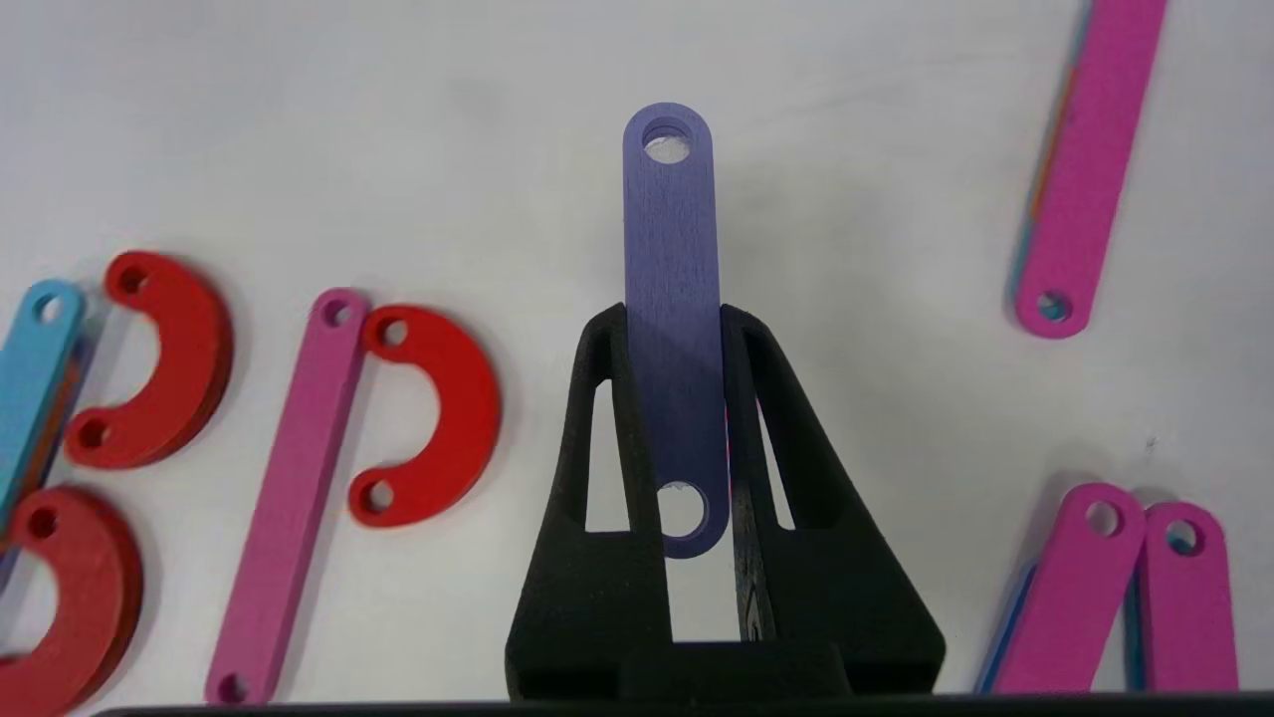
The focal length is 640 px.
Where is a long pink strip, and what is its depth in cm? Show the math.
Position in the image: (1187, 615)
Edges: (1141, 601), (1230, 595)
Size in the image = √((1230 - 1141)² + (601 - 595)²) = 89 px
Physical size ≈ 2.2 cm
Depth = focal length · physical size / size in the image = 640 · 2.2 / 89 = 15.8 cm
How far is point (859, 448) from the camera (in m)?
0.189
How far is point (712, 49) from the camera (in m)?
0.223
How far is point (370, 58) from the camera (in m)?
0.233
